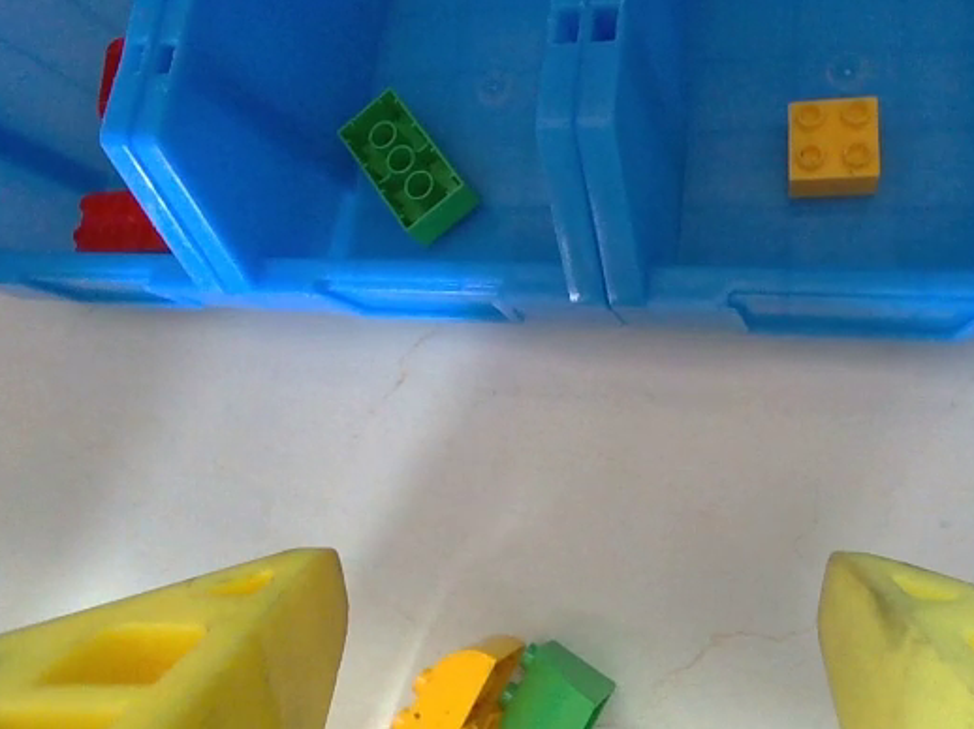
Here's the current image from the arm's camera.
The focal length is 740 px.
(1) After a quarter turn counterclockwise, is the green brick at (x=410, y=162) above or below the orange-yellow brick at (x=835, y=149)?
Solution: below
(2) Where would you grab the orange-yellow brick at (x=835, y=149), its left or right side, to pull it out toward the nearest side edge of the image?
Solution: right
(3) Which of right or left would make the claim 'the green brick at (x=410, y=162) isn't on the gripper's ___' the truth, judging by the camera view?
Solution: right
